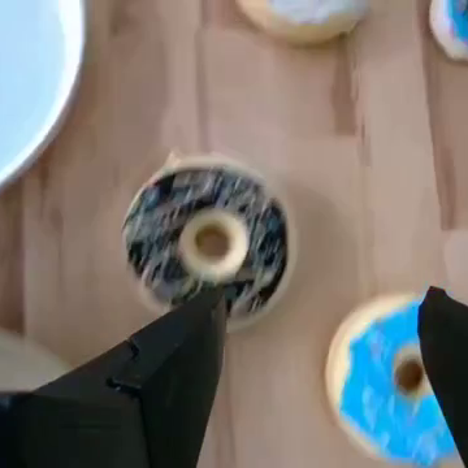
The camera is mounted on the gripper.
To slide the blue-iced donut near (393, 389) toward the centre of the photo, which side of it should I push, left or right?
right
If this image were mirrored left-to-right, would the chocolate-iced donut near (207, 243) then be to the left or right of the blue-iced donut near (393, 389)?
right
